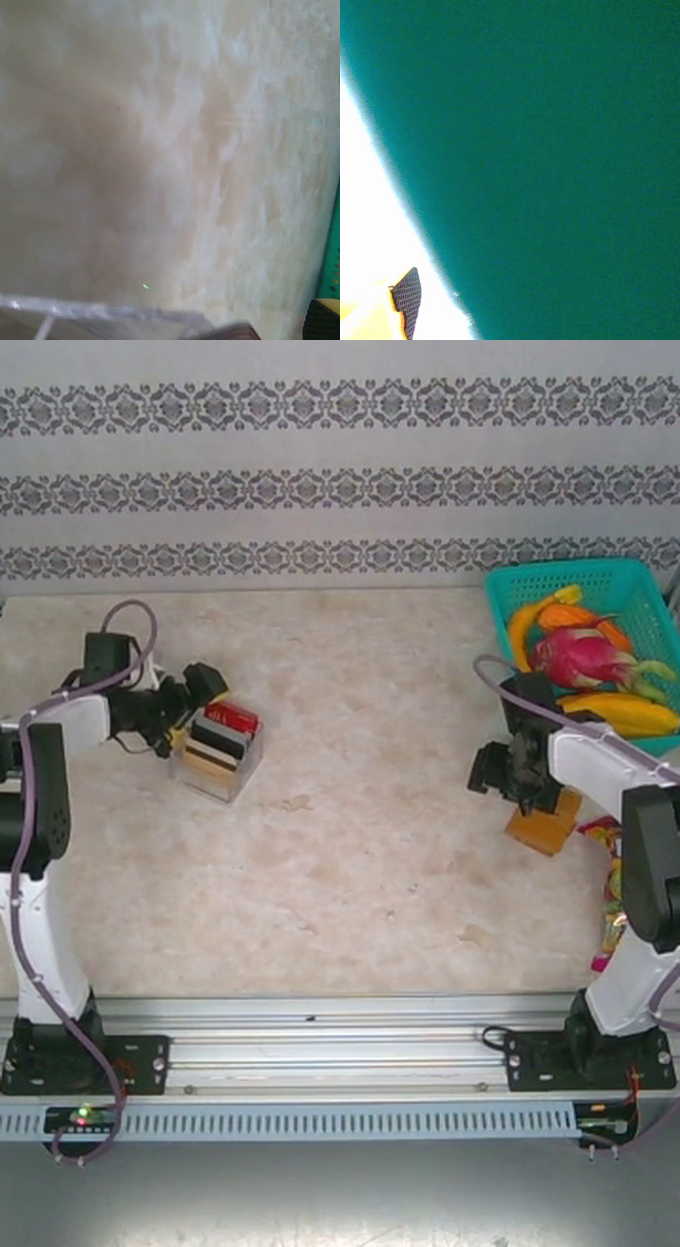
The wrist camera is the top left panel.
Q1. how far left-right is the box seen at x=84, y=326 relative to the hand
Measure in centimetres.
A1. 2.0 centimetres to the left.

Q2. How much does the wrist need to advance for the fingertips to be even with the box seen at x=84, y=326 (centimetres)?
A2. Approximately 3.3 centimetres.

